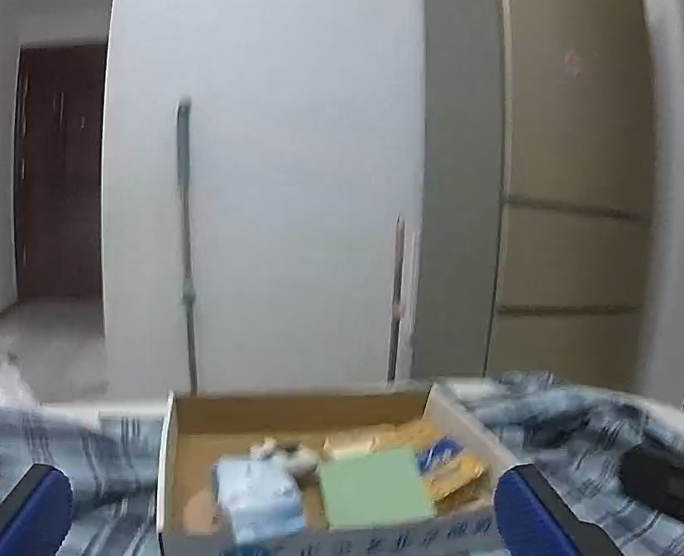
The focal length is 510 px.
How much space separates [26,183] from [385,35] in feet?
10.816

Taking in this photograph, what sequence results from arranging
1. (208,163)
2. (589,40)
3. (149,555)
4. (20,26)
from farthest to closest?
(20,26) > (208,163) > (589,40) > (149,555)

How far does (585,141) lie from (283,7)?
36.30 inches

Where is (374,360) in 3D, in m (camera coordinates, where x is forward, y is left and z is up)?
(1.614, -0.105, -0.262)

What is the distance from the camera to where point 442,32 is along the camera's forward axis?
1341 mm

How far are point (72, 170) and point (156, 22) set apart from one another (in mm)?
2748

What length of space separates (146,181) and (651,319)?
5.318ft

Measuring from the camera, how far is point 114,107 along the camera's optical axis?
1276 millimetres

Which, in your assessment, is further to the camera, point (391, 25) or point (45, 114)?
point (45, 114)

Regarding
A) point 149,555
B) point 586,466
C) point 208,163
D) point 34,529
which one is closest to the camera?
point 34,529

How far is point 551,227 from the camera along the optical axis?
44.78 inches

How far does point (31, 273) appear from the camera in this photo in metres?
3.568

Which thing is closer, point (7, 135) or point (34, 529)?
point (34, 529)

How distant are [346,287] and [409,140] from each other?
49.6cm

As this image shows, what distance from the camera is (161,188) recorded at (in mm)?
1353

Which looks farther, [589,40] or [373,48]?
[373,48]

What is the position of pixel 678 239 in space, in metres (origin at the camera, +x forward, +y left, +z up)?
(1.378, -1.090, 0.145)

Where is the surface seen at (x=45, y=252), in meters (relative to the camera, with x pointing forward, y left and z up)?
(3.571, 2.347, 0.241)

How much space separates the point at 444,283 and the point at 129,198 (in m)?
0.917

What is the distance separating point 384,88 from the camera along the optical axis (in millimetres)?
1478

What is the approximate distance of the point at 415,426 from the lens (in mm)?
403

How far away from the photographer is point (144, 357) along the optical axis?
141.4 cm

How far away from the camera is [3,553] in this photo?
0.063m
